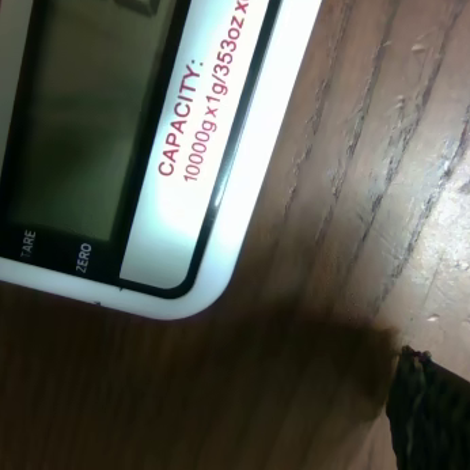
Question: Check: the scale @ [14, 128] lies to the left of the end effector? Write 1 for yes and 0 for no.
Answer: 1

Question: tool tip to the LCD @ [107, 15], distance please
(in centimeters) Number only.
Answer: 7.3

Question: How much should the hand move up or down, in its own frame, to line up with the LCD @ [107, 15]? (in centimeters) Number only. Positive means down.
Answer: -7.2

